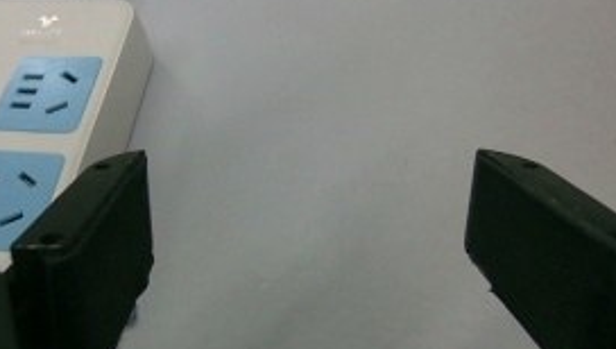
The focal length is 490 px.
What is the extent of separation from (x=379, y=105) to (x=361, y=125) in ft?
0.041

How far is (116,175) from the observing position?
0.277 feet

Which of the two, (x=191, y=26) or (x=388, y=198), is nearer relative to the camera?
(x=388, y=198)

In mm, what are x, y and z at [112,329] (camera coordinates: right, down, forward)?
(-31, 24, 77)

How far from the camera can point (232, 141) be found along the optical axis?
192 mm

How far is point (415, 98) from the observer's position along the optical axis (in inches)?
7.88

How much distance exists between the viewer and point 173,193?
18.1 cm

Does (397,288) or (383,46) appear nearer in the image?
(397,288)

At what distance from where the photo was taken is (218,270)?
0.167m

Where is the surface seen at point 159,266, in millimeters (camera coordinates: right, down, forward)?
(-51, 32, 168)

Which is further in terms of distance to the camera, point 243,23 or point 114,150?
point 243,23

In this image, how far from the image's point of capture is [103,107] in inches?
6.55

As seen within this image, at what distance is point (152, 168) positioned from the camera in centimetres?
18.7

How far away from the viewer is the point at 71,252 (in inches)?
2.57

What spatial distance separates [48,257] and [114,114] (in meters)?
0.122

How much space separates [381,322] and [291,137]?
7.6 cm

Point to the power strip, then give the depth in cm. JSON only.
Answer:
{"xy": [19, 123], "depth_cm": 16.2}

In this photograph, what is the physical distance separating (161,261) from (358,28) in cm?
13.1
